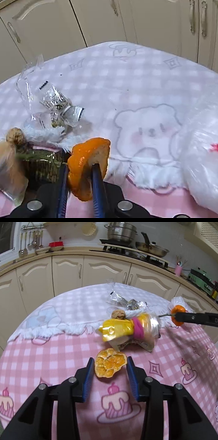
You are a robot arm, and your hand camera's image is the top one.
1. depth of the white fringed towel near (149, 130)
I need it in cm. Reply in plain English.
The white fringed towel near (149, 130) has a depth from the camera of 18.6 centimeters.
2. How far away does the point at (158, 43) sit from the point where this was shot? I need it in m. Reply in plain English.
The distance between the lens and the point at (158, 43) is 0.819 meters.
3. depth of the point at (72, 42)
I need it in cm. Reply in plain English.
The distance between the lens and the point at (72, 42) is 121.0 centimeters.
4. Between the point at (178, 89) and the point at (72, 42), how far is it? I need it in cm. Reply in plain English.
Between the point at (72, 42) and the point at (178, 89), the distance is 113.2 centimeters.
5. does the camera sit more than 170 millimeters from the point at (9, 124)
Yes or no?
Yes
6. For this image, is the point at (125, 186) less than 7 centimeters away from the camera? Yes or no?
No
